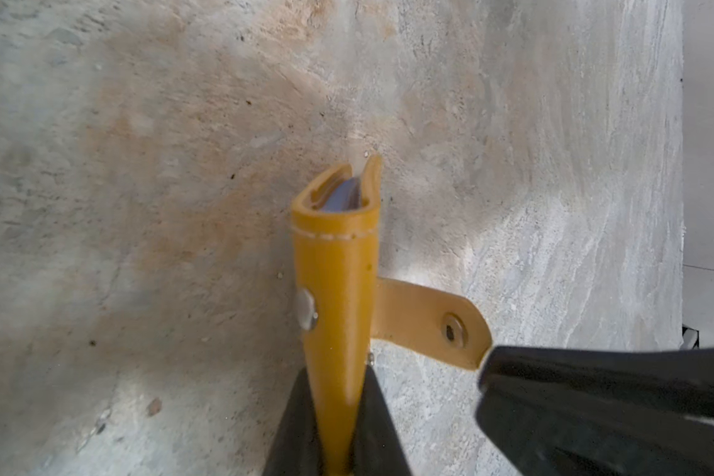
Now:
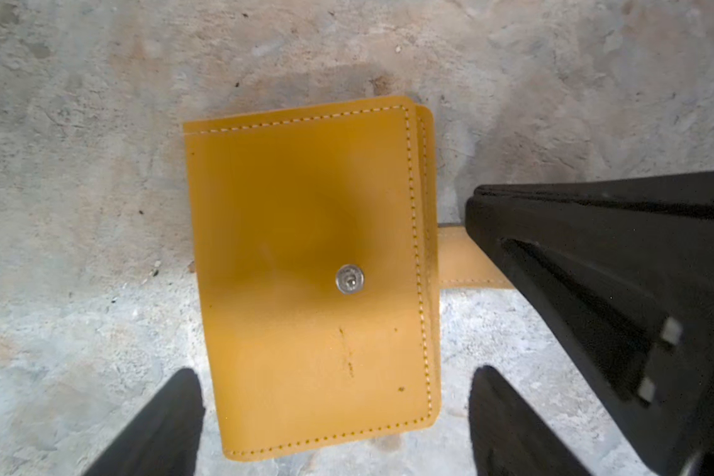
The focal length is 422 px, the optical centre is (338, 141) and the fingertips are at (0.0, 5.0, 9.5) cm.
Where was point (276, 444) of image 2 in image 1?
out of view
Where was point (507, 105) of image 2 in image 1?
[427, 207]
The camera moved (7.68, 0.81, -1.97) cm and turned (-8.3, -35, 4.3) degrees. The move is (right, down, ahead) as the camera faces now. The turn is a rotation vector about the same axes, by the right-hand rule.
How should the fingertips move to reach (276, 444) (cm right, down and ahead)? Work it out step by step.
In image 1: out of view, so can't triangulate
Depth by eye ≈ 13.8 cm
Right of the camera ≈ -2.0 cm
Down from the camera ≈ 9.2 cm
From the fingertips = (right, down, depth) - fingertips = (-2.0, 9.2, 13.8) - (0.0, 5.0, 9.5) = (-2.0, 4.2, 4.3) cm
Would the fingertips close on that exact spot? no
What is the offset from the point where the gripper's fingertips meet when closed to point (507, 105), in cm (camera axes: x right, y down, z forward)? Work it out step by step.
In image 1: (427, 207)
Lens distortion: small
With the camera's turn undone = (427, 207) rotated by (8.3, 35, -4.3) degrees = (790, 136)
Disparity in x = 790 - 507 = 283 px
Pixels from centre = 790 - 338 = 452 px
Depth = (focal length * move right - pixels from centre * move ahead) / disparity = (422 * 7.68 - 452 * (-1.97)) / 283 = (3240.96 - (-890.44)) / 283 = 4131.4 / 283 = 14.6 cm
Right of the camera = (x - centre x) * depth / focal length = (507 - 338) * 14.6 / 422 = 5.8 cm
Down from the camera = (y - centre y) * depth / focal length = (105 - 141) * 14.6 / 422 = -1.2 cm
From the fingertips = (right, down, depth) - fingertips = (5.8, -1.2, 14.6) - (0.0, 5.0, 9.5) = (5.8, -6.2, 5.1) cm
Would the fingertips close on that exact spot? no
